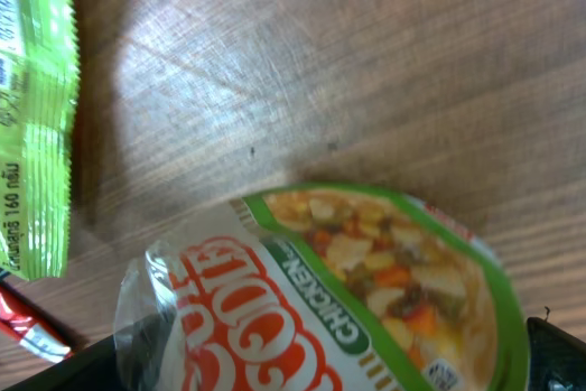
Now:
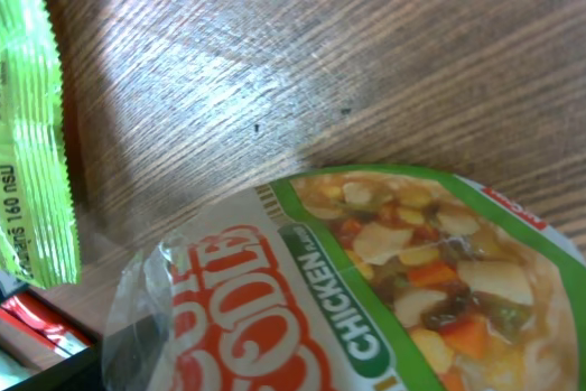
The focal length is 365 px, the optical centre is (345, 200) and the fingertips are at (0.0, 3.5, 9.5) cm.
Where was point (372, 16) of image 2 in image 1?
[361, 71]
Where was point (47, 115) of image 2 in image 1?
[59, 122]
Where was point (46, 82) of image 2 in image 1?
[63, 93]
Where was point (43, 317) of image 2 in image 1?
[12, 308]
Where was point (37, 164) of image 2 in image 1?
[42, 164]
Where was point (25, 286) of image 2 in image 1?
[3, 276]
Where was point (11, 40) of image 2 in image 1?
[36, 54]
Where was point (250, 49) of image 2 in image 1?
[255, 86]
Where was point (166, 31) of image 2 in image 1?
[181, 62]
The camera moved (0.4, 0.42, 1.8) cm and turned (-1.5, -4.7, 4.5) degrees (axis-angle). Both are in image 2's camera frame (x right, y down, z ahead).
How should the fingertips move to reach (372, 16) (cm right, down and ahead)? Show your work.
Match in image 1: (361, 71)
Lens distortion: small
Without the rotation = (361, 71) rotated by (1.5, 4.7, -4.5) degrees = (381, 57)
Disparity in y = 57 - 16 = 41 px
Pixels from centre = 57 - 200 = -143 px
Depth = (focal length × move down - pixels from centre × move ahead) / disparity = (365 × 0.42 - (-143) × 1.8) / 41 = (153.3 - (-257.4)) / 41 = 410.7 / 41 = 10.0 cm
Right of the camera = (x - centre x) × depth / focal length = (372 - 345) × 10.0 / 365 = 0.7 cm
Down from the camera = (y - centre y) × depth / focal length = (16 - 200) × 10.0 / 365 = -5.0 cm
Offset = (right, down, depth) - fingertips = (0.7, -5.0, 10.0) - (0.0, 3.5, 9.5) = (0.7, -8.5, 0.5) cm
Between the fingers? no
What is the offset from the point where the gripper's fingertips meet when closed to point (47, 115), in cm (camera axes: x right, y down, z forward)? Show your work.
Match in image 1: (59, 122)
Lens distortion: small
Without the rotation = (59, 122) rotated by (1.5, 4.7, -4.5) degrees = (98, 137)
Disparity in x = 98 - 47 = 51 px
Pixels from centre = 98 - 345 = -247 px
Depth = (focal length × move right - pixels from centre × move ahead) / disparity = (365 × 0.4 - (-247) × 1.8) / 51 = (146 - (-444.6)) / 51 = 590.6 / 51 = 11.6 cm
Right of the camera = (x - centre x) × depth / focal length = (47 - 345) × 11.6 / 365 = -9.5 cm
Down from the camera = (y - centre y) × depth / focal length = (115 - 200) × 11.6 / 365 = -2.7 cm
Offset = (right, down, depth) - fingertips = (-9.5, -2.7, 11.6) - (0.0, 3.5, 9.5) = (-9.5, -6.2, 2.1) cm
Between the fingers? no
